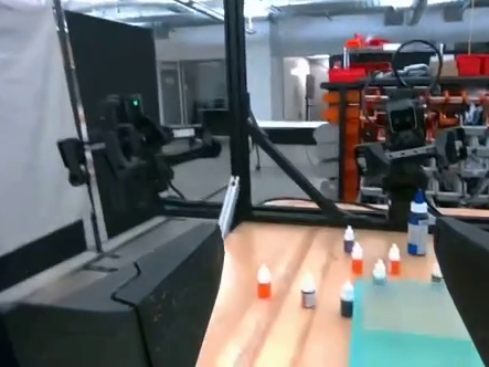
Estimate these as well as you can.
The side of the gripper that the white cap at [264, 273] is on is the left.
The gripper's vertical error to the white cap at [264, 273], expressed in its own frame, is 10.4 inches down.
